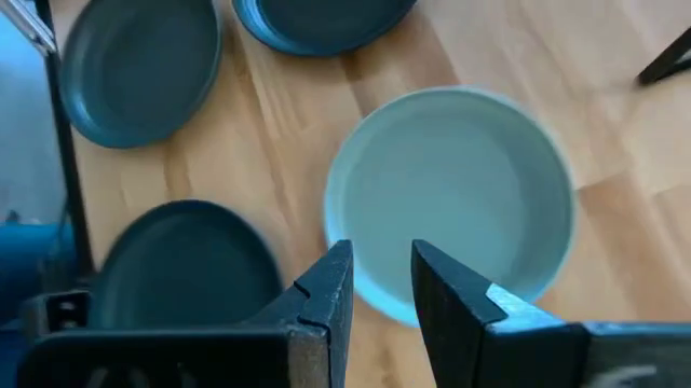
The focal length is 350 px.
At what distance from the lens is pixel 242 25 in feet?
1.18

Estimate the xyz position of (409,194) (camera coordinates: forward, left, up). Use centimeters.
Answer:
(29.3, -4.8, 0.0)

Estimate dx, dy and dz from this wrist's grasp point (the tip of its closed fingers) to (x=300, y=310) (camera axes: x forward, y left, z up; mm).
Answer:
(-47, 20, -2)

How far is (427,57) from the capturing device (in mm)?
306

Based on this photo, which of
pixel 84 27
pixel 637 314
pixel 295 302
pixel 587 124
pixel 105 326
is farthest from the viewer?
pixel 84 27

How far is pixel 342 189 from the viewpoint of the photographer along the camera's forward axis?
30.3 cm

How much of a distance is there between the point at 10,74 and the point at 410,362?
57.8 cm

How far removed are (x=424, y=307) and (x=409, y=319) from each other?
18.7cm

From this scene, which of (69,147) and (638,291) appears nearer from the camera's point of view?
(638,291)

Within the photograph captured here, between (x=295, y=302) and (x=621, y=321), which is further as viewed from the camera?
(x=621, y=321)

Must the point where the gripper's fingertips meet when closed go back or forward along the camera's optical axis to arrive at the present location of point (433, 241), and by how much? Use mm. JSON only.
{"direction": "forward", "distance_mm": 174}

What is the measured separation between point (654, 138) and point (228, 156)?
1.164ft

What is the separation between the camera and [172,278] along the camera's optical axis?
13.12 inches

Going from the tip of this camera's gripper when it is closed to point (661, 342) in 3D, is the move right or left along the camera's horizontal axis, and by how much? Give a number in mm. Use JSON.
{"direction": "right", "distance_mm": 21}

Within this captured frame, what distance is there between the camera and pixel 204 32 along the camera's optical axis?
0.36 meters

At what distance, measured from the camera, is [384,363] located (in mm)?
281

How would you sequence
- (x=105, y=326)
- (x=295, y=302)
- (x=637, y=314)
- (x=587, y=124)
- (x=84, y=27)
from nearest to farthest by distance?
(x=295, y=302) < (x=637, y=314) < (x=587, y=124) < (x=105, y=326) < (x=84, y=27)

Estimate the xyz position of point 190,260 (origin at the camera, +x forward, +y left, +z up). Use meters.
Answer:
(0.331, 0.153, -0.062)

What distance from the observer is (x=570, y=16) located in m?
0.28

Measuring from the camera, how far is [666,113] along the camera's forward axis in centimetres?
25.5

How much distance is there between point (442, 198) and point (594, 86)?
14.5cm

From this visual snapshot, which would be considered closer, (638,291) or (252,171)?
(638,291)

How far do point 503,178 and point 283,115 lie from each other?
20.4 cm

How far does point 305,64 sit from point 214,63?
0.09m

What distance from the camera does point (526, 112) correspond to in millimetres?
280

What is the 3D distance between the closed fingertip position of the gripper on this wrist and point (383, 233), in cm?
18.5

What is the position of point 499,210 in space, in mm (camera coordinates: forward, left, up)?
(273, -116, -12)
